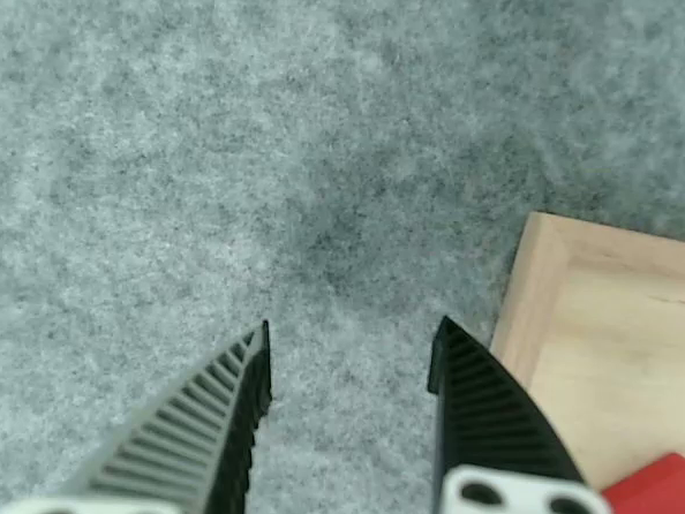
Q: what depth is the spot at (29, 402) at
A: 14 cm.
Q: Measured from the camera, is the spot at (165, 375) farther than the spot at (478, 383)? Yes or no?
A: Yes.
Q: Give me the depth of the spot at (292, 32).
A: 12 cm.
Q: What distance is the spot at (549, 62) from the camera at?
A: 13 cm.
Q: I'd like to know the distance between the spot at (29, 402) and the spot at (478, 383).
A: 12 cm.
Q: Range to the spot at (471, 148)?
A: 13 cm.
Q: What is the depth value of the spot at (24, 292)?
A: 13 cm.
